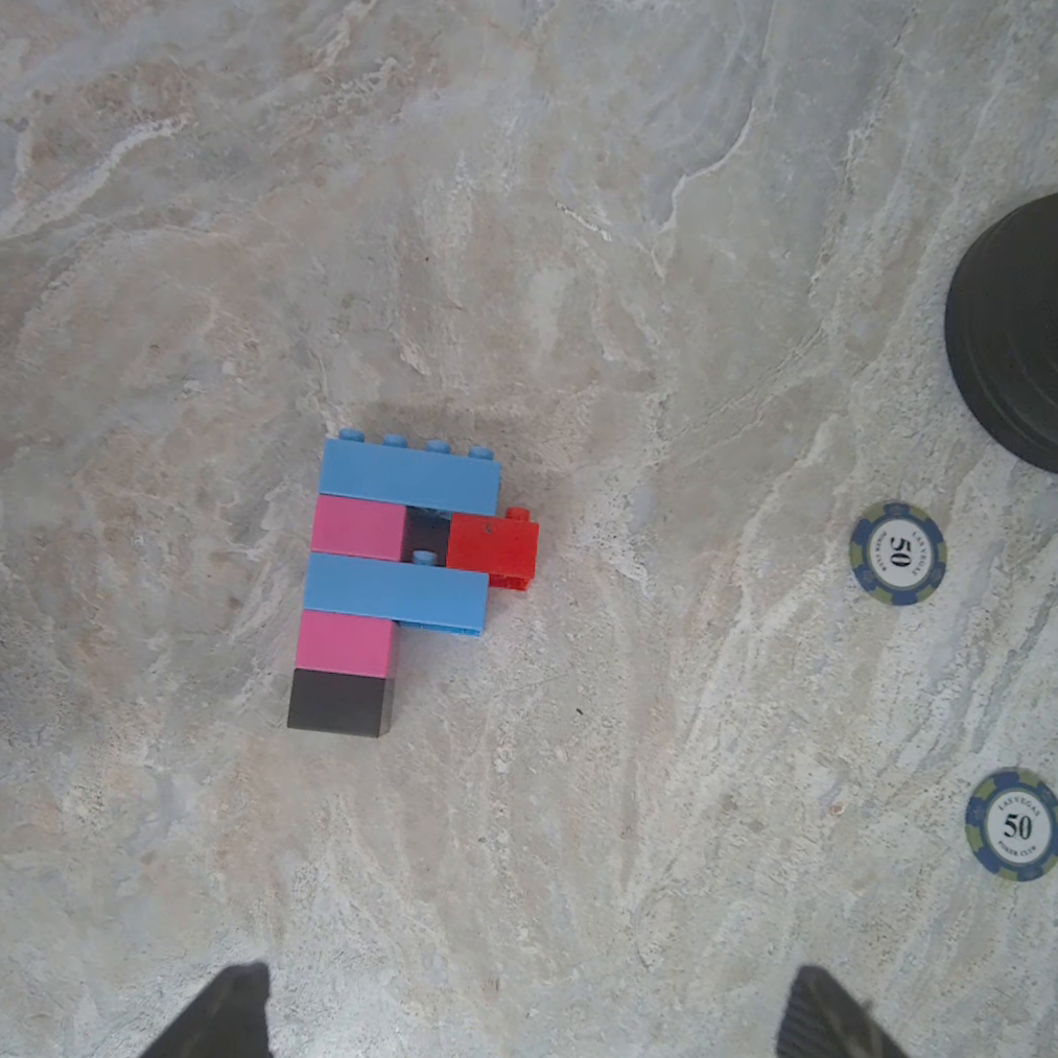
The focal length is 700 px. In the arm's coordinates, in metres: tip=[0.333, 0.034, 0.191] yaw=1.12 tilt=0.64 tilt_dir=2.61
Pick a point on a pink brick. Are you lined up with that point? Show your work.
Pink brick: pixel (343, 642)
Where the gripper would land if it went straight down: (497, 820)
Error right in the image ~ -0.055 m
Error up in the image ~ 0.060 m
Image right, in the arm's axes = (cos(yaw), sin(yaw)) = (cos(1.12), sin(1.12)) = (0.436, 0.900)
Image up, in the arm's axes = (-sin(yaw), cos(yaw)) = (-0.900, 0.436)
Move = error right * image right + error up * image up = -0.055 * (0.436, 0.900) + 0.060 * (-0.900, 0.436) = (-0.078, -0.023) m
New position = tip + move = (0.333, 0.034) + (-0.078, -0.023) = (0.255, 0.011) m
Distance to move = sqrt((-0.078)**2 + (-0.023)**2) = 0.081 m
Lined up (within 0.02 m)? 0.081 >= 0.02, so no
